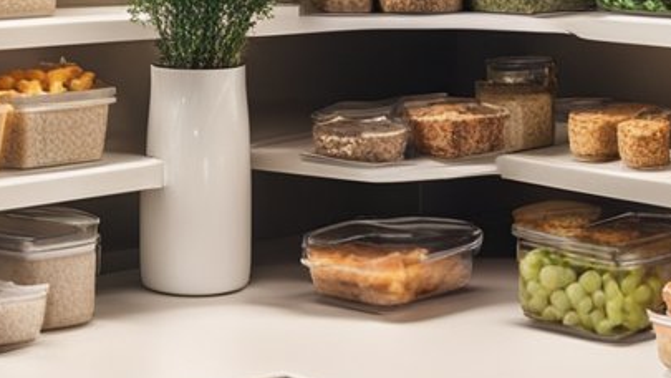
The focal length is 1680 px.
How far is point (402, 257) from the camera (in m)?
3.152
